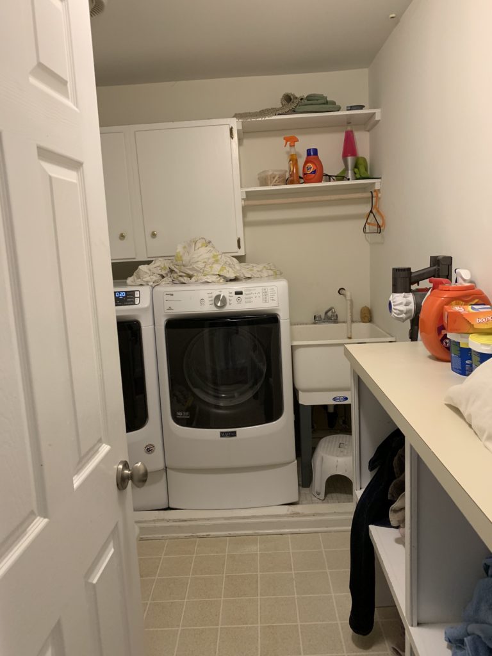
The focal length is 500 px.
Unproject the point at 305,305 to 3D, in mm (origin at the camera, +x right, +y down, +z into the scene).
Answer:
(380, -146, 3230)

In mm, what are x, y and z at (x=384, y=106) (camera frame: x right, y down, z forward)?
(726, -1168, 2648)

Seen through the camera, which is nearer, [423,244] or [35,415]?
[35,415]

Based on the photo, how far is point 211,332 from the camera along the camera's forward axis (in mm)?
2447

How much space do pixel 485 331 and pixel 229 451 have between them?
1553mm

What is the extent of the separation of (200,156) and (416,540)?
7.59ft

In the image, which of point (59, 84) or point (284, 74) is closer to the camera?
point (59, 84)

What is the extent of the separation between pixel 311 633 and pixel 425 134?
6.31ft

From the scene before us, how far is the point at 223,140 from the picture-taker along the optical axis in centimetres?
277

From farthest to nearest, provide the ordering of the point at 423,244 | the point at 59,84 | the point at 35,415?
the point at 423,244 → the point at 59,84 → the point at 35,415

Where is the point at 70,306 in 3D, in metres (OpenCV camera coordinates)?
(-0.30, -0.04, 0.86)

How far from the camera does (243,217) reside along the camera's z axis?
3.14 metres

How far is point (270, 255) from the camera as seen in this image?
319cm

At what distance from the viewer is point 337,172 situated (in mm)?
3098

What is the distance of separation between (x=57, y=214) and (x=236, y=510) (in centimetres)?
207

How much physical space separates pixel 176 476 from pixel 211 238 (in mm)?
1315

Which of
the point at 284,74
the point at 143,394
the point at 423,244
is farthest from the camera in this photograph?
the point at 284,74

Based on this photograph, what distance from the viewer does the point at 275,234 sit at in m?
3.16

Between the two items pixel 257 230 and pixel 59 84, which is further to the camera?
pixel 257 230

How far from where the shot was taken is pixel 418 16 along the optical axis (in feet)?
6.65

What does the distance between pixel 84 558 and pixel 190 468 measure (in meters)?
1.70

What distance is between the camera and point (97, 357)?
0.99 metres

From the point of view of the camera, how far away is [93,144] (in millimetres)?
1013
